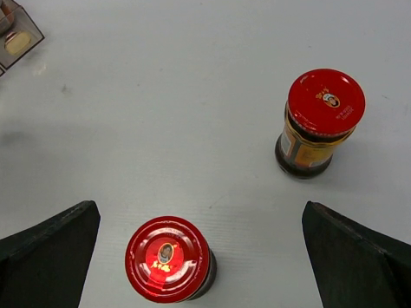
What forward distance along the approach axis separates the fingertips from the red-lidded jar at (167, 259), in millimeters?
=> 31 millimeters
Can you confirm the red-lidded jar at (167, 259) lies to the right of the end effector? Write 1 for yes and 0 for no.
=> 0
